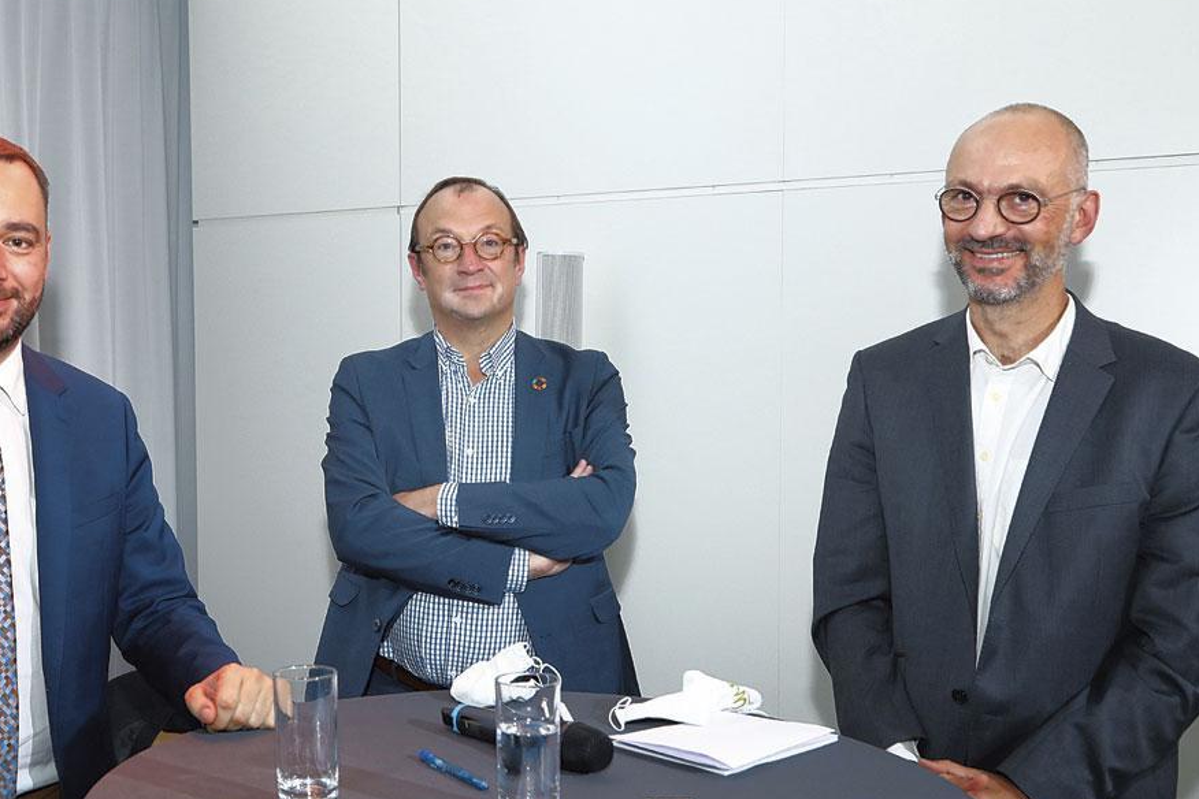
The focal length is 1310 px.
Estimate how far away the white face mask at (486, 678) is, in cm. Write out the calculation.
Opposite edges: (450, 695), (572, 715)
Actual size parallel to the image plane ≈ 19.9 cm
Apparent size = √((572 - 450)² + (715 - 695)²) = 124 px
Distance = focal length · actual size / apparent size = 1310 · 19.9 / 124 = 210.2 cm
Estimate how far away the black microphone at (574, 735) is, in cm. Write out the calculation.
Opposite edges: (441, 720), (614, 755)
Actual size parallel to the image plane ≈ 24.6 cm
Apparent size = √((614 - 441)² + (755 - 720)²) = 177 px
Distance = focal length · actual size / apparent size = 1310 · 24.6 / 177 = 182.1 cm
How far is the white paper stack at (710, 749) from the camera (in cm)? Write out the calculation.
Opposite edges: (612, 740), (837, 740)
Actual size parallel to the image plane ≈ 33.3 cm
Apparent size = 837 - 612 = 225 px
Distance = focal length · actual size / apparent size = 1310 · 33.3 / 225 = 193.9 cm
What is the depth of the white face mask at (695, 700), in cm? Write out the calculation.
Opposite edges: (610, 711), (762, 698)
Actual size parallel to the image plane ≈ 24.6 cm
Apparent size = √((762 - 610)² + (711 - 698)²) = 153 px
Distance = focal length · actual size / apparent size = 1310 · 24.6 / 153 = 210.6 cm
